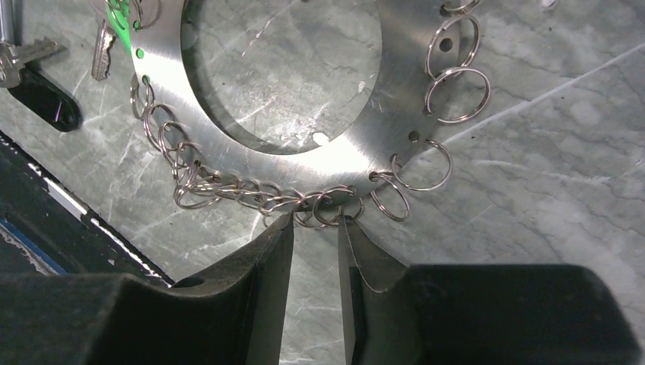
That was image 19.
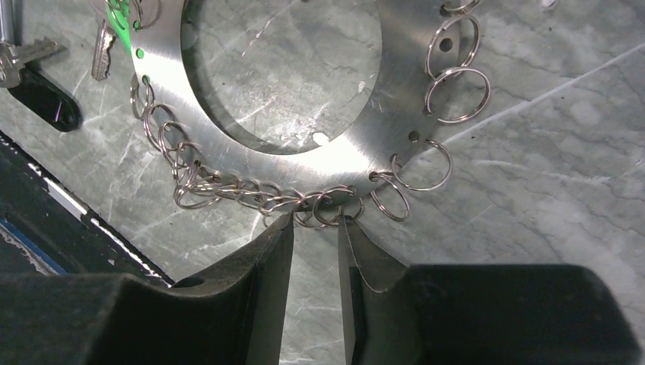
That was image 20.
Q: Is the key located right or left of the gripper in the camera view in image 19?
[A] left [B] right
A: [A] left
